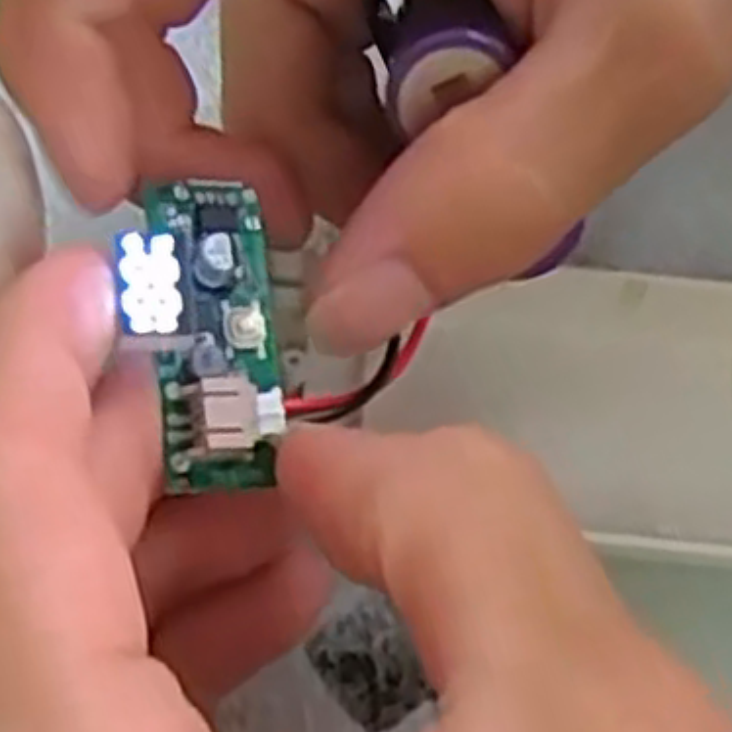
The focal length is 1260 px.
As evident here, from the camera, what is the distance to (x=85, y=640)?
0.296ft

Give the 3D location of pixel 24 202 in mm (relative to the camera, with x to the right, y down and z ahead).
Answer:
(-40, -19, 146)

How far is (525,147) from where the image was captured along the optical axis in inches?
5.78

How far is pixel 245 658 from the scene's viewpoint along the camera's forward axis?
0.488 ft

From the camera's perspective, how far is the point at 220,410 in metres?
0.139

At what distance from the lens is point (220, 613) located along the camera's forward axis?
0.482ft

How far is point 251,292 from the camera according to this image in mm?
151

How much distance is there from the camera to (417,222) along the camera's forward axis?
0.483ft

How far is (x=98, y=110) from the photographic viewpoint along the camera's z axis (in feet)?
0.444

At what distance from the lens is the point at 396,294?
5.97 inches

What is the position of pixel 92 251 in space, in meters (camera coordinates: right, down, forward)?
(-0.030, -0.013, 0.136)

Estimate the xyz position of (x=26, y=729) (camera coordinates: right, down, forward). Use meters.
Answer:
(-0.022, 0.023, 0.082)
